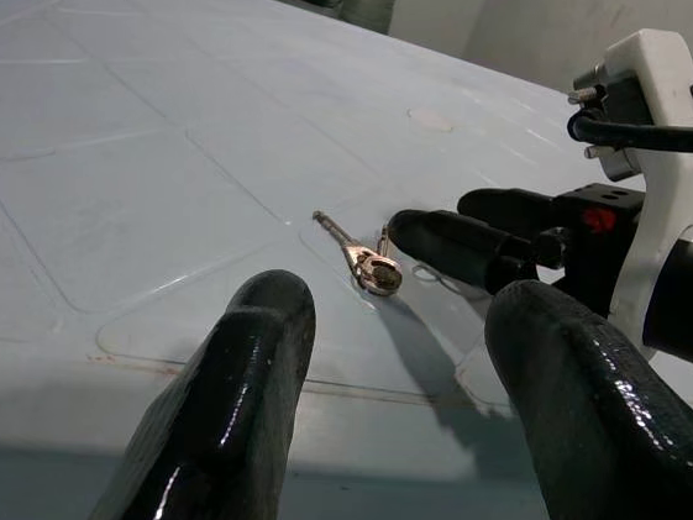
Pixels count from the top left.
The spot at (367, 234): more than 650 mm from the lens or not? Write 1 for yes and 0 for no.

0

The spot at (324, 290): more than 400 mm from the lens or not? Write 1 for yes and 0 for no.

0

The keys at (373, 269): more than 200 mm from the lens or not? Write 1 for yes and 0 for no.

1

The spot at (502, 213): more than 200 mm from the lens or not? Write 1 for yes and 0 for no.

1

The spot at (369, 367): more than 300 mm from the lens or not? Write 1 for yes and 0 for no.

0

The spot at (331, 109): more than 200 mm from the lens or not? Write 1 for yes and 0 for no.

1

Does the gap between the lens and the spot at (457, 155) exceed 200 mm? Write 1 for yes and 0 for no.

1

